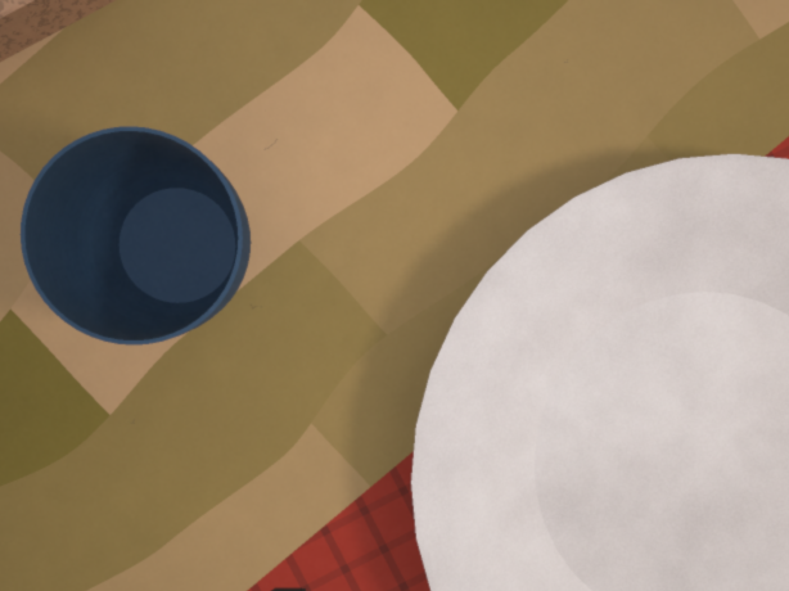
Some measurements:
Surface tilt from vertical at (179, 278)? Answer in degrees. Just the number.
90

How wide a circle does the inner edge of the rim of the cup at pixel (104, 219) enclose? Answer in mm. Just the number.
60

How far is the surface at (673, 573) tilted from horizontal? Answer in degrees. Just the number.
0

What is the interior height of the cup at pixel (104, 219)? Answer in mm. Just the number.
51

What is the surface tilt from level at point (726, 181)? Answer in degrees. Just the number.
23

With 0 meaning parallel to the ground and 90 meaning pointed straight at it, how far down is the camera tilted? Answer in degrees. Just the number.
86

